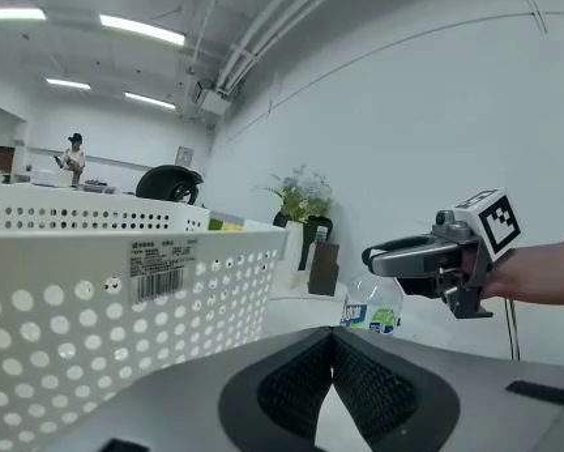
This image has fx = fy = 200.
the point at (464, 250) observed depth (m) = 0.160
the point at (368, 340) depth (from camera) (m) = 0.081
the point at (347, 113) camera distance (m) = 1.150
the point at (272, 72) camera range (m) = 2.537
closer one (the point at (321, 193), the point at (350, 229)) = point at (321, 193)
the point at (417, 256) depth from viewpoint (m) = 0.182
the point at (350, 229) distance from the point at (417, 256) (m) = 0.882
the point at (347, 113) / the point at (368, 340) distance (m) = 1.389
